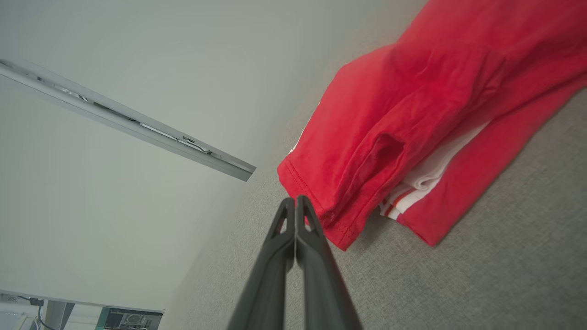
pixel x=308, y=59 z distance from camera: 0.64 m
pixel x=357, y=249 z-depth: 0.19 m
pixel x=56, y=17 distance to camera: 0.46 m
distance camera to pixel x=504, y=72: 0.12 m
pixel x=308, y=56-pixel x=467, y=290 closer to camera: pixel x=467, y=290
